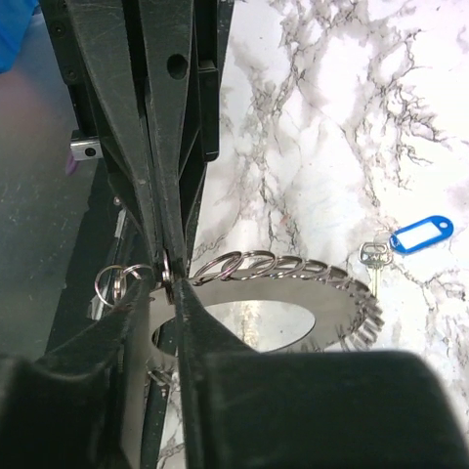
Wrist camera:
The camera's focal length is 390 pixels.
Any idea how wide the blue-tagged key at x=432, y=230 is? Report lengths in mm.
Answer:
22 millimetres
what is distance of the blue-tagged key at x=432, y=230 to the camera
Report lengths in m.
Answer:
0.311 metres
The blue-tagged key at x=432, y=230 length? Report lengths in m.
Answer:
0.050 metres
